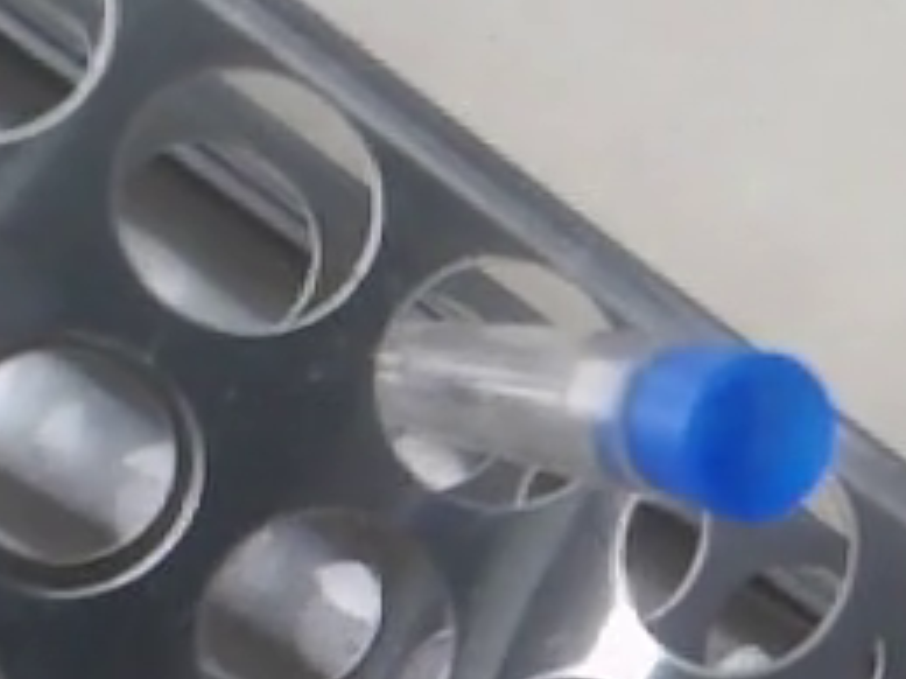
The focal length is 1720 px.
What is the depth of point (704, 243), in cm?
23.8
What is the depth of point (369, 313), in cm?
14.3
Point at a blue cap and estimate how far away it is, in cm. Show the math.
Pixel: (718, 428)
Opposite edges: (628, 385), (829, 466)
Size in pixels = sqrt((829 - 628)**2 + (466 - 385)**2) = 217 px
Actual size ~ 1.5 cm
Distance = focal length * actual size / size in pixels = 1720 * 1.5 / 217 = 11.9 cm
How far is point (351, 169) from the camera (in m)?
0.146
